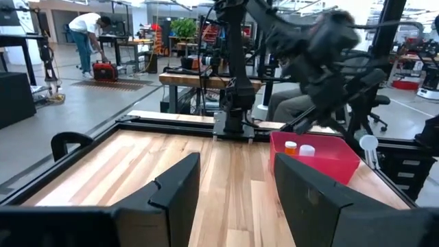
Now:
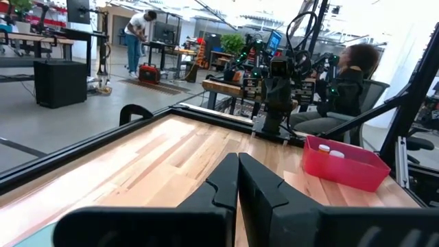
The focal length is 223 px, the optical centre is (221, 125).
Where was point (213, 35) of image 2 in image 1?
[168, 18]
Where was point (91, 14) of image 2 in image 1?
[19, 13]
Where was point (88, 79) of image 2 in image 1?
[34, 89]
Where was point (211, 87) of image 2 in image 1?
[169, 81]
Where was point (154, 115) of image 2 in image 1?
[95, 139]
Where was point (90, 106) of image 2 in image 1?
[42, 118]
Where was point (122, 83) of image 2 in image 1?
[76, 86]
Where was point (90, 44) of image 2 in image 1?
[27, 48]
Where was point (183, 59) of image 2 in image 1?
[140, 49]
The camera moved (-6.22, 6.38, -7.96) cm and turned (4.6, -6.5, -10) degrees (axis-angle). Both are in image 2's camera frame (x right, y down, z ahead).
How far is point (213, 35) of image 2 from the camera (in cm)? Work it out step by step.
Match in image 1: (168, 18)
Lens distortion: small
Corrected for the turn = (168, 18) rotated by (-4.6, 6.5, 10) degrees = (212, 36)
Shift in x = 212 − 213 = -1 px, too small to triangulate
Depth ≈ 485.6 cm
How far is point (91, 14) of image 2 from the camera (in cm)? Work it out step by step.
Match in image 1: (19, 13)
Lens distortion: small
Corrected for the turn = (19, 13) rotated by (-4.6, 6.5, 10) degrees = (85, 16)
Shift in x = 85 − 91 = -6 px, too small to triangulate
Depth ≈ 377.7 cm
